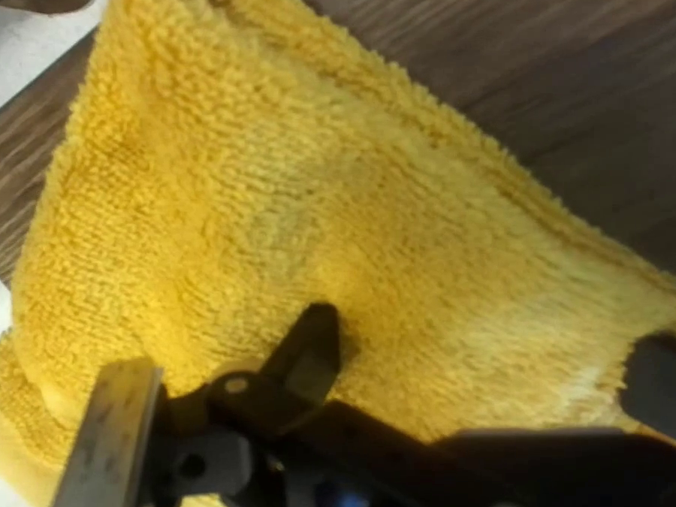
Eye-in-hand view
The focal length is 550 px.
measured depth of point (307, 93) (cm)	12.3
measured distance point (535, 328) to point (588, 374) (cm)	2.0
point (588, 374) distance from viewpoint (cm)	13.3
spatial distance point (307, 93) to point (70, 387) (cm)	11.6
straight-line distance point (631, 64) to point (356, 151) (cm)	6.1
